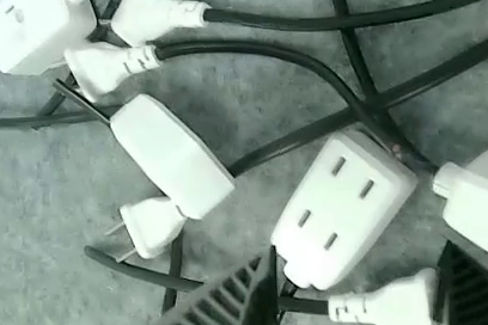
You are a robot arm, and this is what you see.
open gripper how much for the white rectangular socket block at pixel <354, 186> (mm)?
Answer:
30 mm
Give the true size of the white rectangular socket block at pixel <354, 186> along its longest axis. In mm, please.
Answer:
54 mm
